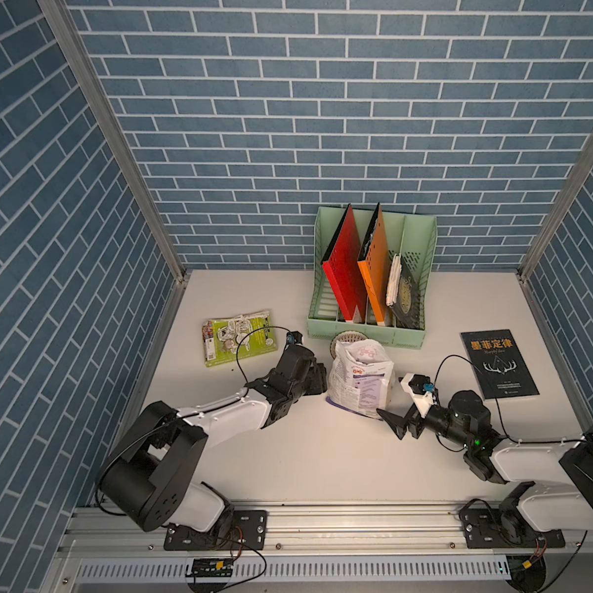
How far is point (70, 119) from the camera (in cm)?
76.6
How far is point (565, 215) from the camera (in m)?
1.070
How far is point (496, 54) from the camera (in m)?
0.776
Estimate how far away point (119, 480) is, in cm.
44.3
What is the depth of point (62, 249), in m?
0.739
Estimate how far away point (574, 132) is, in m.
0.916
